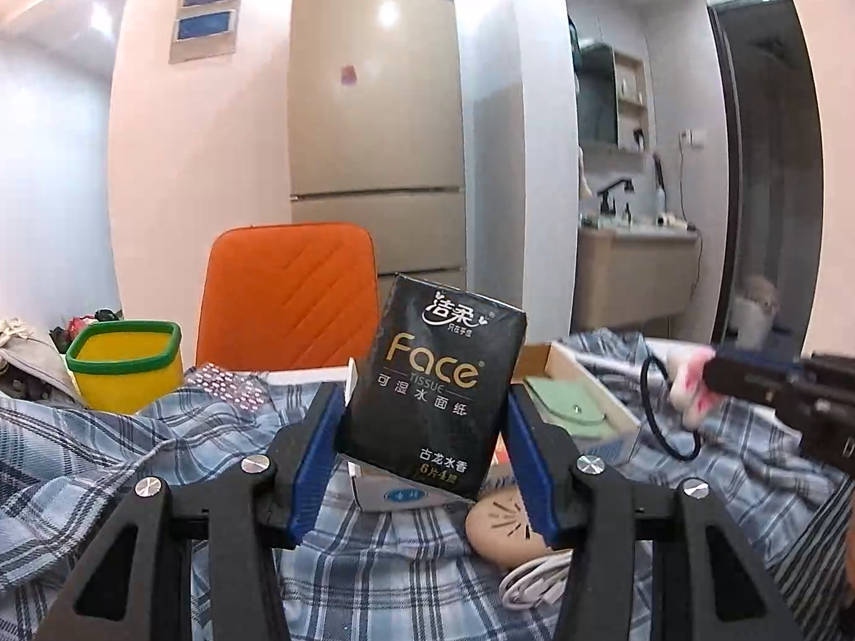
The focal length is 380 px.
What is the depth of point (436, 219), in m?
1.13
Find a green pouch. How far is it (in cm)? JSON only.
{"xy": [564, 403], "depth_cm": 32.2}
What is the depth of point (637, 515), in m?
0.06
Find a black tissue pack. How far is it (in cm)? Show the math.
Position in the image: (424, 414)
Endpoints: (367, 362), (503, 407)
Span in pixels = √((503 − 367)² + (407 − 362)²) = 143 px
True span ≈ 4.4 cm
Distance from the camera = focal length × true span / span in pixels = 380 × 4.4 / 143 = 11.7 cm
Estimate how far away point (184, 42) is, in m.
1.16
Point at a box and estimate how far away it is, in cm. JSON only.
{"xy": [554, 362], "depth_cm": 43.0}
